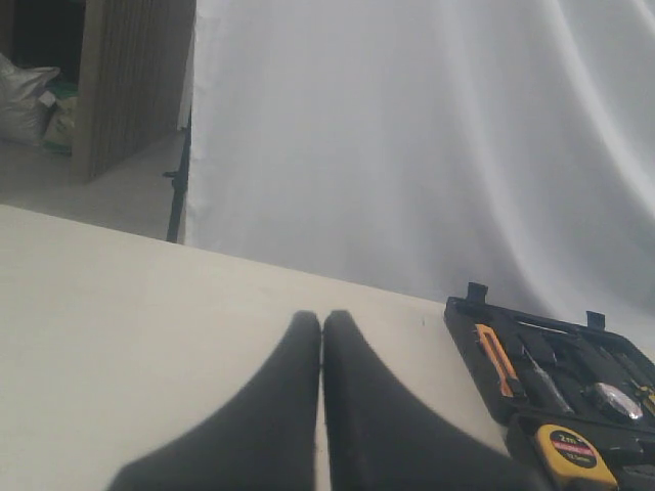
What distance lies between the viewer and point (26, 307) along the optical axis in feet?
1.284

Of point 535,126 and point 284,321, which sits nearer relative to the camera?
point 284,321

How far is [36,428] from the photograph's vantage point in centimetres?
29.8

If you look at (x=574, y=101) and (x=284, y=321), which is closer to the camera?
(x=284, y=321)

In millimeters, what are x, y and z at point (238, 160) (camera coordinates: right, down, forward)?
(-121, -88, 703)

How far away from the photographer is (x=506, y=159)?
0.672 meters

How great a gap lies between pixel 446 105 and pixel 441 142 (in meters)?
0.049

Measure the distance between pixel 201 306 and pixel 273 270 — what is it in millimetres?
111

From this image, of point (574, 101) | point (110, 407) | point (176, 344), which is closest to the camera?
point (110, 407)

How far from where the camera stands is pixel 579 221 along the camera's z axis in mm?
690

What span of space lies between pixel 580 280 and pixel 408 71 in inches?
14.84

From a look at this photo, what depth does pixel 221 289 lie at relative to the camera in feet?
1.606

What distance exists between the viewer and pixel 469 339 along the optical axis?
0.488 meters

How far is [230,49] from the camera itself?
0.643m

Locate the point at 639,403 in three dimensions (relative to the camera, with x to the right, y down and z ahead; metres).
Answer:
(0.270, 0.156, 0.438)

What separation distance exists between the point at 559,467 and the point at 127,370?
0.972ft

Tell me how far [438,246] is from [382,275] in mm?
94

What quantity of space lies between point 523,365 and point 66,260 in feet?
1.392

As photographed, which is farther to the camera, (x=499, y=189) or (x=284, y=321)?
(x=499, y=189)

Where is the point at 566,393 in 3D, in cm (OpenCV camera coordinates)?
(20.2, 14.3, 42.7)

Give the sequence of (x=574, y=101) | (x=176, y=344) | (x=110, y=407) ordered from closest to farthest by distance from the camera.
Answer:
(x=110, y=407), (x=176, y=344), (x=574, y=101)

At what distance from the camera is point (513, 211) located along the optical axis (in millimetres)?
694

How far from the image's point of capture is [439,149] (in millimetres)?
677
